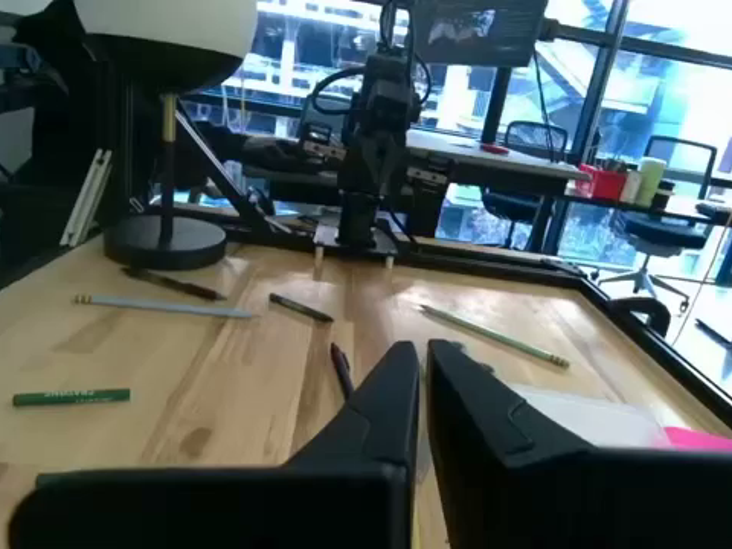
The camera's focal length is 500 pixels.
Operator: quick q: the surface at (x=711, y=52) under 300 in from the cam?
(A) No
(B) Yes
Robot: B
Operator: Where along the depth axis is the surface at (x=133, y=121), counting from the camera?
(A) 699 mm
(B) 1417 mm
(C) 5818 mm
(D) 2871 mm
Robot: A
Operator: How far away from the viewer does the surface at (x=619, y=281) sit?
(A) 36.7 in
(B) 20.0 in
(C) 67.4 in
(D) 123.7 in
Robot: D
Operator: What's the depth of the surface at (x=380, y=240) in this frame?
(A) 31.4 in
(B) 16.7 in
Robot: A
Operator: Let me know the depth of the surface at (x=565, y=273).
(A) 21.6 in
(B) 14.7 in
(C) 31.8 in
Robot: C
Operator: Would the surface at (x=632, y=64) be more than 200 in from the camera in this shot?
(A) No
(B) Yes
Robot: A
